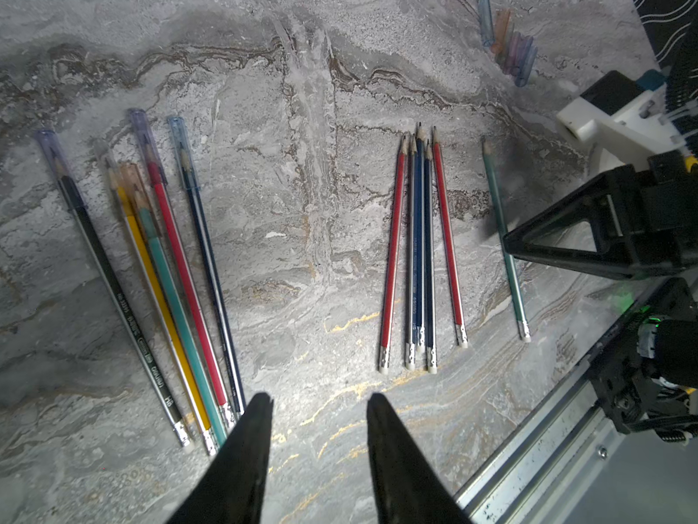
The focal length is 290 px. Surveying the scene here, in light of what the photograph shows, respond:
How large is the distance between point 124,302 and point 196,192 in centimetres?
7.7

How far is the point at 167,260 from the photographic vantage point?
178 mm

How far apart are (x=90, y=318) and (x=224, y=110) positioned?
0.154 meters

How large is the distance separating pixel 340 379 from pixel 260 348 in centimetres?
6.5

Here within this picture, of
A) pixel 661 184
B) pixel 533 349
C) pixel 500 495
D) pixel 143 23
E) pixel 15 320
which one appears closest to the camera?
pixel 15 320

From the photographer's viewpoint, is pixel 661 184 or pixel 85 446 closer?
pixel 85 446

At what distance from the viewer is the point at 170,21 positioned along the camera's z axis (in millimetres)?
188

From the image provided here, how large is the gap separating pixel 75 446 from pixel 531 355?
0.359m

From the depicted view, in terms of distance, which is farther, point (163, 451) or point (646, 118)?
point (646, 118)

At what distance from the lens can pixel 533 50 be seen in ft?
1.085

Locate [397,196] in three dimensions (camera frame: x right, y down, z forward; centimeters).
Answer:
(3.9, -5.2, 24.5)

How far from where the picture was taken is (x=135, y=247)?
6.65 inches

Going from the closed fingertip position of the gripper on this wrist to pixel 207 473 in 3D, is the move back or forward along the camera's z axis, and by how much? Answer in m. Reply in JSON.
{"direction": "back", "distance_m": 0.033}

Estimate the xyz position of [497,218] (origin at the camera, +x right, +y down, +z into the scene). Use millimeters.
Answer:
(140, -40, 295)

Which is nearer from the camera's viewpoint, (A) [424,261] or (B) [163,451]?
(B) [163,451]

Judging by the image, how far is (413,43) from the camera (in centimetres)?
27.1

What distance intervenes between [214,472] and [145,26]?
0.254m

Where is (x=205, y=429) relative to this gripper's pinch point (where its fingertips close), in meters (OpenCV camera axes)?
(-0.082, 0.052, 0.084)

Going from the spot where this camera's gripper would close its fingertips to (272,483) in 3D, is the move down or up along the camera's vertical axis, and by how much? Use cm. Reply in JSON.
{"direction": "down", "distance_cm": 9.4}

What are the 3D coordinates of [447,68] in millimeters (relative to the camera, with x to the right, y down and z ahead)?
(93, -175, 285)

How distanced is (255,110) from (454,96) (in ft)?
0.630

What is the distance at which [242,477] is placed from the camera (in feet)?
0.218

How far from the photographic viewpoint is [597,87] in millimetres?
264

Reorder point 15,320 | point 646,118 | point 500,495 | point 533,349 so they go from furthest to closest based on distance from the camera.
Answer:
1. point 533,349
2. point 500,495
3. point 646,118
4. point 15,320

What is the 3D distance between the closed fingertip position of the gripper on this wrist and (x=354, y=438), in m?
0.149

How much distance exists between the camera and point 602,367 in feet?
1.072

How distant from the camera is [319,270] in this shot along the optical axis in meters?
0.221
